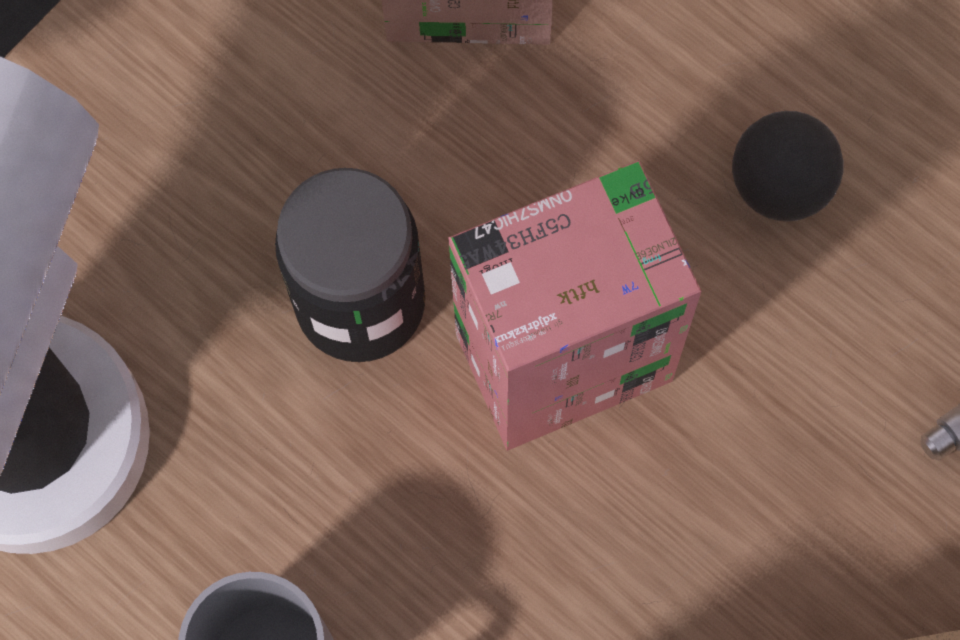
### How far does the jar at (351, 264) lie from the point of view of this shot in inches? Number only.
38.5

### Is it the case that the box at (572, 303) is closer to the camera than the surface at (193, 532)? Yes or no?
yes

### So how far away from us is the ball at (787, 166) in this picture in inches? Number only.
41.7

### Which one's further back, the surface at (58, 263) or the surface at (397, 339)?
surface at (397, 339)

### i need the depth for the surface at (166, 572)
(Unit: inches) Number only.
41.8

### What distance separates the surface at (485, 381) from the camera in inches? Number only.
40.9

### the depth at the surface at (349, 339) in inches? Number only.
41.0

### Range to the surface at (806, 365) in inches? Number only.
42.8

